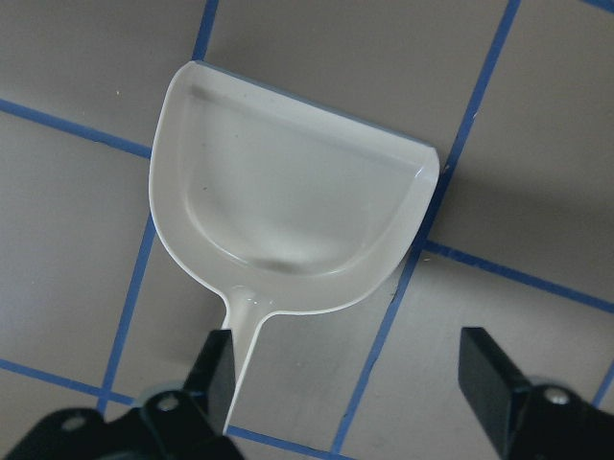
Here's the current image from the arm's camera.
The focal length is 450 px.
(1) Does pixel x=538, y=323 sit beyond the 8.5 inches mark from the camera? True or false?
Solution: true
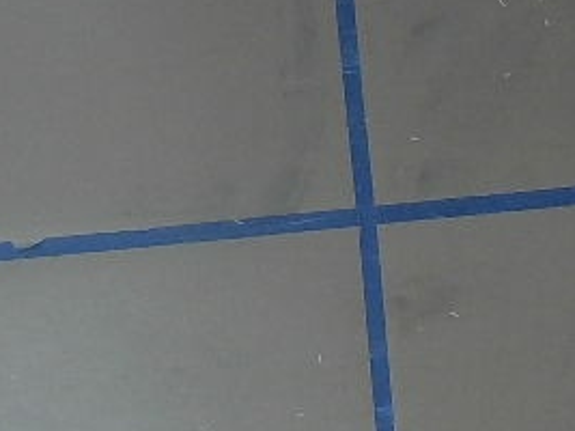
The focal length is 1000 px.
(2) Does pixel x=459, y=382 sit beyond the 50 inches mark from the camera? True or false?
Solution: false
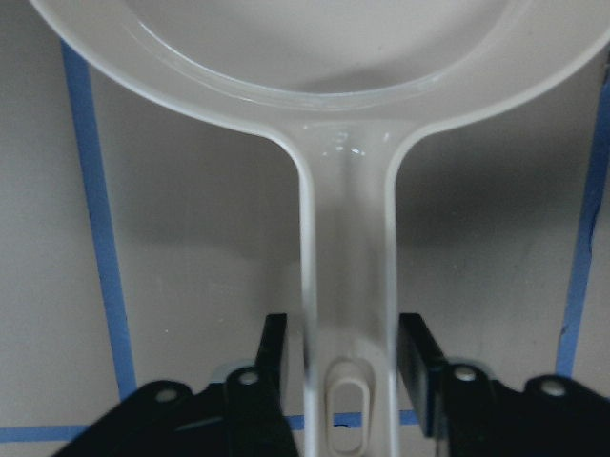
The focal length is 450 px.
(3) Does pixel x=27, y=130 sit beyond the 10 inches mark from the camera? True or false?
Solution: false
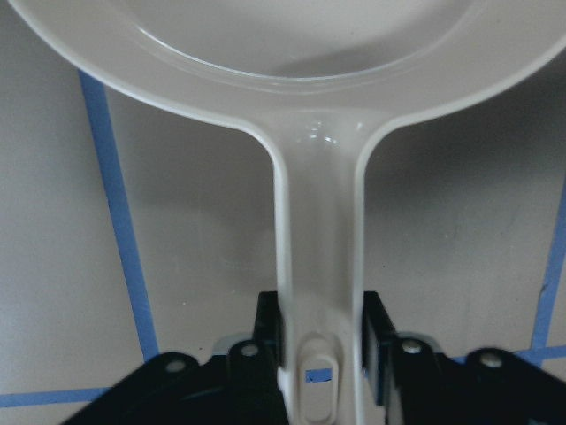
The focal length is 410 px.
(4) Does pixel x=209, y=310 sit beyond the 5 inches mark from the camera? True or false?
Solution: true
